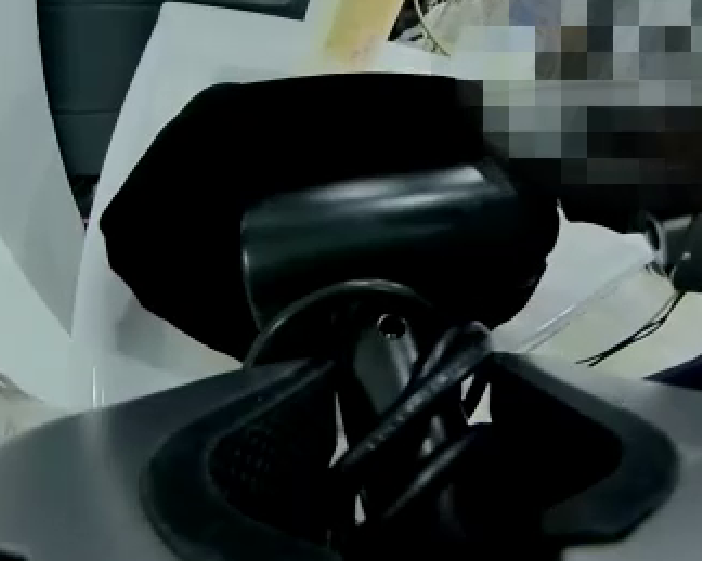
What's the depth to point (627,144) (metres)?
It's 0.090 metres away.
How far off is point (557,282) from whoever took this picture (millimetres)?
It's 237 millimetres away.
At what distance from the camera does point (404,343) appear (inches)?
Maybe 4.6 inches.
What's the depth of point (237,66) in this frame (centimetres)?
It's 30.2 centimetres away.
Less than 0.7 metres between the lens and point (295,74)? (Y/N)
Y.
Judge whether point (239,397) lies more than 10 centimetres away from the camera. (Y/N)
N.
